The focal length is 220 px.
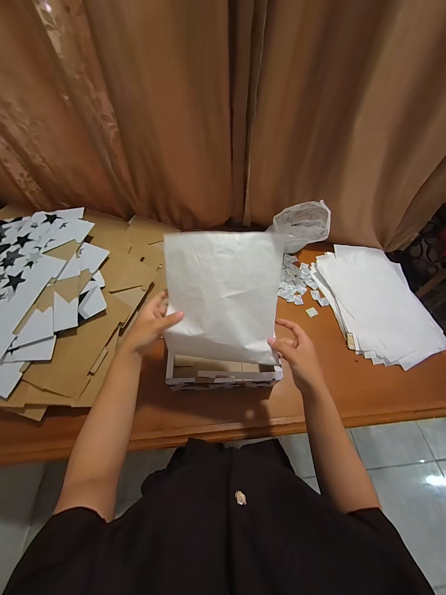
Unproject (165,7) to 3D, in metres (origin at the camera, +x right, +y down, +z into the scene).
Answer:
(-0.110, -0.550, 0.408)

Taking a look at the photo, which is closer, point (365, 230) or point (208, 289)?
point (208, 289)

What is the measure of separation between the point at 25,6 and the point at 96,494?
86.1 cm

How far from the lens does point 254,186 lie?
0.77 m

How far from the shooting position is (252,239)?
359 mm

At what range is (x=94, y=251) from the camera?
0.62m

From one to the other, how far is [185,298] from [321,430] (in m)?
0.31

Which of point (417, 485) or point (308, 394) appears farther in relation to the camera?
point (417, 485)

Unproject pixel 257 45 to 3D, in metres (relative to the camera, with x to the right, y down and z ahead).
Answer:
(0.069, -0.509, 0.435)

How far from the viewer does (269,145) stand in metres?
0.66

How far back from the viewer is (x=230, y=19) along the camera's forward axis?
436mm

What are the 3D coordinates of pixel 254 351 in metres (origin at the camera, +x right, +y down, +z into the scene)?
(0.056, 0.096, 0.380)

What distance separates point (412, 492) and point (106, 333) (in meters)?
1.51

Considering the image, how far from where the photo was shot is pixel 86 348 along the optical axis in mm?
533

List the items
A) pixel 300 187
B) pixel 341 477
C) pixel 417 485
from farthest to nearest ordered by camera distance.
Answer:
pixel 417 485
pixel 300 187
pixel 341 477

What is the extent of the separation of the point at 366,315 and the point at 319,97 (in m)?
0.61

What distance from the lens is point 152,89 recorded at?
1.655 ft

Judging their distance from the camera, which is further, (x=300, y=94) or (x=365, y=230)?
(x=365, y=230)

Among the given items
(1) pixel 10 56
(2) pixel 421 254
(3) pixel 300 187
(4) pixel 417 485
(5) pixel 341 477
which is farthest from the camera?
(2) pixel 421 254

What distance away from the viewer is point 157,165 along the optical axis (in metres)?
0.67

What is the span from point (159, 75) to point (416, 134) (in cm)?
67.7

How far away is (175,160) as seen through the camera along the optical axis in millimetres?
652

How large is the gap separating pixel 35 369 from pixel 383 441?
160.7cm
